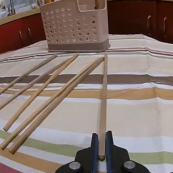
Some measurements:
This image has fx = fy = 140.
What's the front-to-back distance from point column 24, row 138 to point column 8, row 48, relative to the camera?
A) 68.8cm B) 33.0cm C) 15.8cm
A)
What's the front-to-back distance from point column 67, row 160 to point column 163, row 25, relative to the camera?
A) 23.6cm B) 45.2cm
B)
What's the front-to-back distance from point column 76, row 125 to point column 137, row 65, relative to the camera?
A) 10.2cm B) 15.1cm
A)
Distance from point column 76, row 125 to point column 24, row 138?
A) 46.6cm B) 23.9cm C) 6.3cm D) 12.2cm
C)
